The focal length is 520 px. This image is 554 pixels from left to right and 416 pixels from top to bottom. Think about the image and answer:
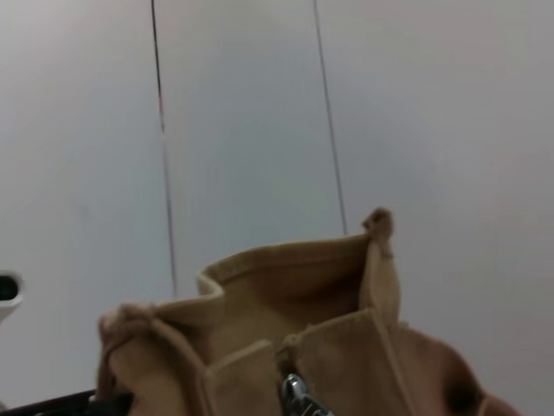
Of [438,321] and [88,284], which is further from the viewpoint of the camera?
[88,284]

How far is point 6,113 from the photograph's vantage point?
82.4cm

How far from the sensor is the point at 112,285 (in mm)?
889

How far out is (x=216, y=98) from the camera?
34.83 inches

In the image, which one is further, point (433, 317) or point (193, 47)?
point (193, 47)

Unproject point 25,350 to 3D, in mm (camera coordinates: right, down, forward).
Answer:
(-385, 212, 792)

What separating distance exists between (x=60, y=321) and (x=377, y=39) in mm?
631

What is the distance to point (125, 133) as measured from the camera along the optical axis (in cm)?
94.0

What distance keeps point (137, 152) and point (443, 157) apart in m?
0.575

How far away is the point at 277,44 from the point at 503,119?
377 mm

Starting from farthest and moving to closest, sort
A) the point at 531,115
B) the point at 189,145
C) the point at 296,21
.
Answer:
1. the point at 189,145
2. the point at 296,21
3. the point at 531,115

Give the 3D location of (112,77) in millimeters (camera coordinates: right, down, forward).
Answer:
(-304, -234, 939)

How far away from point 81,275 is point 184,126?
1.018ft

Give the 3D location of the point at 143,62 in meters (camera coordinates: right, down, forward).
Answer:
(-0.259, -0.272, 0.979)

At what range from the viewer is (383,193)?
637 millimetres

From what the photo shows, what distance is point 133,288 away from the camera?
0.911 metres

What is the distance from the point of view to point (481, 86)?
1.809 ft

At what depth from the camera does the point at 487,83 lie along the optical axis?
546 mm

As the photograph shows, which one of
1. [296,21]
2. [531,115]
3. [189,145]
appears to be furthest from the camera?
[189,145]

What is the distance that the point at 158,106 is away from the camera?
3.255 ft

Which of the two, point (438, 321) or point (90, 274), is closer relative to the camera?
point (438, 321)

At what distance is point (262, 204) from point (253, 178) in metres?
0.048

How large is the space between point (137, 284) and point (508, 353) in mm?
619
